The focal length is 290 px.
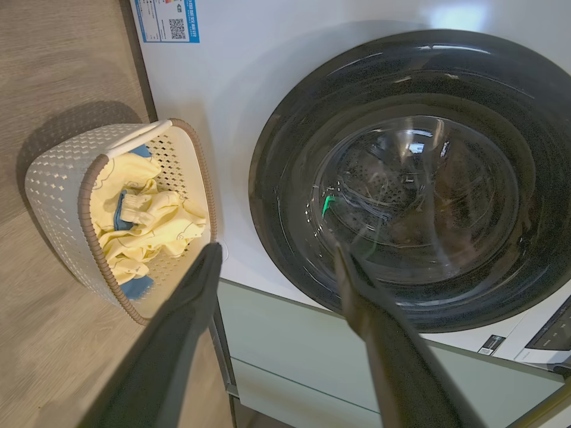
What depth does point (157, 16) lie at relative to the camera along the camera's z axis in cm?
42.6

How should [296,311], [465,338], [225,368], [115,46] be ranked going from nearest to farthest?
[115,46] < [465,338] < [296,311] < [225,368]

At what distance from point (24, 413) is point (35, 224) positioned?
11.70 inches

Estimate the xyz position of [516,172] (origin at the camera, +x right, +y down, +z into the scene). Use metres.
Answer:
(0.302, -0.055, 0.379)

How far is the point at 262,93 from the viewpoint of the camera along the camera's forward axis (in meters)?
0.432

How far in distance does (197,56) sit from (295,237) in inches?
13.20

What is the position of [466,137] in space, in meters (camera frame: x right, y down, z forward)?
(0.237, -0.101, 0.382)

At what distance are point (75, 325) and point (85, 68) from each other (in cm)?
41.9

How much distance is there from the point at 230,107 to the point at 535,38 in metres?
0.391

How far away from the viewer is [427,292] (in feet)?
1.653

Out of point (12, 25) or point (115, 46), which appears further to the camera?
point (115, 46)

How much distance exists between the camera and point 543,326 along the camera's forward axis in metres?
0.479

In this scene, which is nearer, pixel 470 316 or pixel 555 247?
pixel 555 247

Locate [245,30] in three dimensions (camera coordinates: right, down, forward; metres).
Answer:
(-0.055, -0.253, 0.392)

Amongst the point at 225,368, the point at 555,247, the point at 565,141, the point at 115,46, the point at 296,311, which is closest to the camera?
the point at 565,141

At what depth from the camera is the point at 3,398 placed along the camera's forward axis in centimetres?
38.8

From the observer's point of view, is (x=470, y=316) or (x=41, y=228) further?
(x=470, y=316)

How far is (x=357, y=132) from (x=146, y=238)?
1.178 feet

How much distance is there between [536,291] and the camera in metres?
0.412

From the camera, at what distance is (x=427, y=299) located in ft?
1.655

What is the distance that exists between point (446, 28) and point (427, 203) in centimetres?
24.4

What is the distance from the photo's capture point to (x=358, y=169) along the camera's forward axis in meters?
0.464

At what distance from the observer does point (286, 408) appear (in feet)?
3.563
